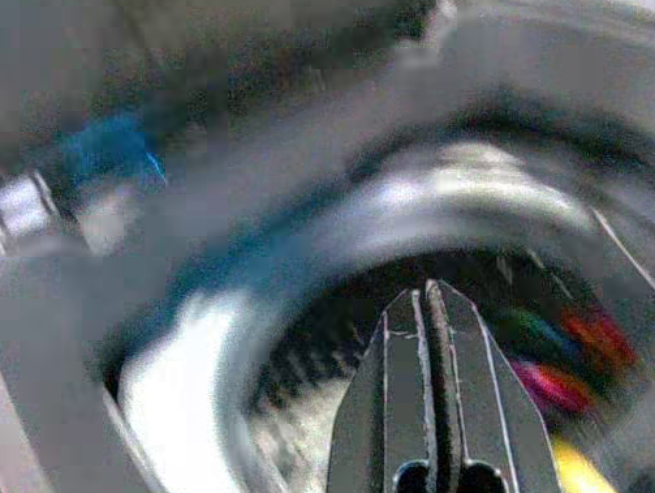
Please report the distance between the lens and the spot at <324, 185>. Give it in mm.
469
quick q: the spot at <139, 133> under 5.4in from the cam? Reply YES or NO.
NO.
